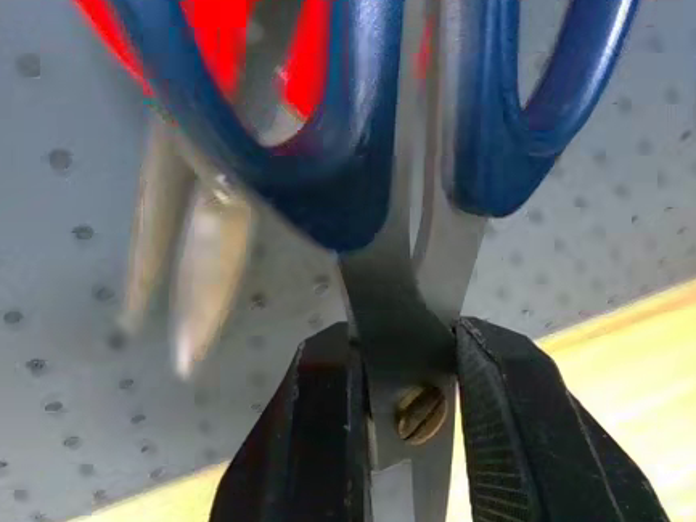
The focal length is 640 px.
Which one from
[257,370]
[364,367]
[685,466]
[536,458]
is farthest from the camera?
[685,466]

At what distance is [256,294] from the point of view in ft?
0.726

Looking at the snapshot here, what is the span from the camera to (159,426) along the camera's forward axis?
252 mm

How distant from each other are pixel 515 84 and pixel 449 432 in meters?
0.057

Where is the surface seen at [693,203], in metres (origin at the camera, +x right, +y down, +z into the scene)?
(0.180, -0.030, 0.329)

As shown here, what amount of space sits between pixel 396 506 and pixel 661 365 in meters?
0.304

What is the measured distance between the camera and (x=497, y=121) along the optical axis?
76 mm

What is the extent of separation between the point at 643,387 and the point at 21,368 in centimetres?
30.3

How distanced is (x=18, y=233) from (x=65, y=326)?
0.130ft

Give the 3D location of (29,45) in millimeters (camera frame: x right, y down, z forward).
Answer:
(-69, -47, 139)

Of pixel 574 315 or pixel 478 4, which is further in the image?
pixel 574 315

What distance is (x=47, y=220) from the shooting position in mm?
168

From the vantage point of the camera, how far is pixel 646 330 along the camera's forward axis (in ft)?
1.217

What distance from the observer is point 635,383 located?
0.343 m

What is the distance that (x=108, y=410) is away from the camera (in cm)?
23.2

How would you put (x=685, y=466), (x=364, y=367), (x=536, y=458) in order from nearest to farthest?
(x=536, y=458), (x=364, y=367), (x=685, y=466)

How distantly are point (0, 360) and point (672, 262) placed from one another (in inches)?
13.50

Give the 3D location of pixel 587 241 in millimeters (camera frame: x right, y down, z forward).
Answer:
(115, -9, 303)

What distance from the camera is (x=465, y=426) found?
90 millimetres

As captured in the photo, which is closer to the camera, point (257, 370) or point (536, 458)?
point (536, 458)

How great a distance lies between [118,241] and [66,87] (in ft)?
0.163

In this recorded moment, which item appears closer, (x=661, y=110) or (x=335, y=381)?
(x=335, y=381)

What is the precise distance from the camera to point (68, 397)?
0.716ft
